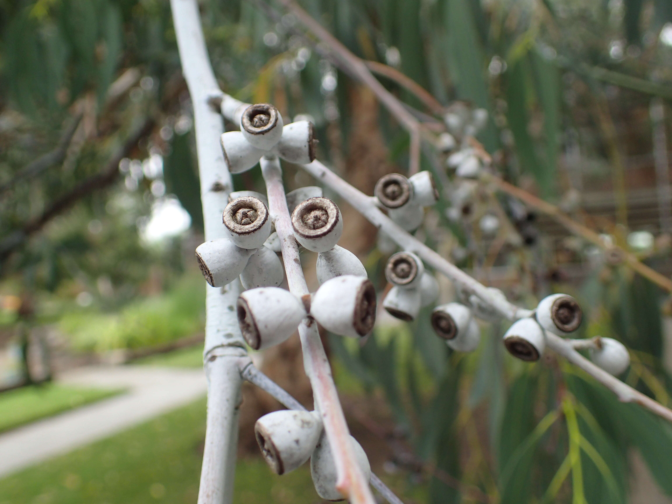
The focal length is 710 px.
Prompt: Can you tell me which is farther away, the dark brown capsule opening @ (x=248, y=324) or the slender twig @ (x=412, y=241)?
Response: the slender twig

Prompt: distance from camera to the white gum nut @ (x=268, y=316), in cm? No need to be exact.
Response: roughly 11 centimeters

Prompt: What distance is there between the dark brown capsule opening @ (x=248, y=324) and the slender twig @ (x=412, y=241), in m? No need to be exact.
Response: roughly 0.05 meters

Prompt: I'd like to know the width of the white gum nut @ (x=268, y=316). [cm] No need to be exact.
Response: roughly 1 centimeter

